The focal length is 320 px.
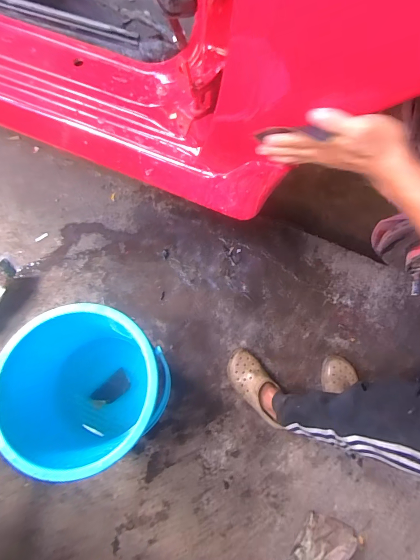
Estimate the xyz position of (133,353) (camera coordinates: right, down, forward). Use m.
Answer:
(-0.232, 0.224, 0.959)

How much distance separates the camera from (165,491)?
83.4 cm

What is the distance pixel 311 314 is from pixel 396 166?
744 mm

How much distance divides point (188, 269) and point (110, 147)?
20.76 inches

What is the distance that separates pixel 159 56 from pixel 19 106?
0.266m

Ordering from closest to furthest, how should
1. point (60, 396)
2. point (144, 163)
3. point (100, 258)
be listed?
1. point (144, 163)
2. point (60, 396)
3. point (100, 258)

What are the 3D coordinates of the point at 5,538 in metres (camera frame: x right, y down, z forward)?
(-0.504, 0.637, 0.778)

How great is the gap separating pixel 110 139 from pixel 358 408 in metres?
0.637

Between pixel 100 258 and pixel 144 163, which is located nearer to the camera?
pixel 144 163

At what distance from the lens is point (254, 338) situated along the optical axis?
974mm

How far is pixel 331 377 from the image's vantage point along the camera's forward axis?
904 mm

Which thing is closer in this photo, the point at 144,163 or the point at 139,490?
the point at 144,163

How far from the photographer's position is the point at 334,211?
1203mm

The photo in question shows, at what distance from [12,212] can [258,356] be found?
0.953 metres

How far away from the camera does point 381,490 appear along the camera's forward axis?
0.836 meters

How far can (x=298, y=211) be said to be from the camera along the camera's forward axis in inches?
47.36

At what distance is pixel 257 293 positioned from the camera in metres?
1.026

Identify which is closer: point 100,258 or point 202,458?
point 202,458

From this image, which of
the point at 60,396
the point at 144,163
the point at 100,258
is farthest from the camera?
the point at 100,258

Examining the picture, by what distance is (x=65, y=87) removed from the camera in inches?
21.36

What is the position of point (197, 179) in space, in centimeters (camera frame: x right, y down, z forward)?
(-2.2, -17.7, 55.3)

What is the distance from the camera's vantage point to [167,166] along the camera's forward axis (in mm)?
556

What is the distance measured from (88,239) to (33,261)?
19.0cm
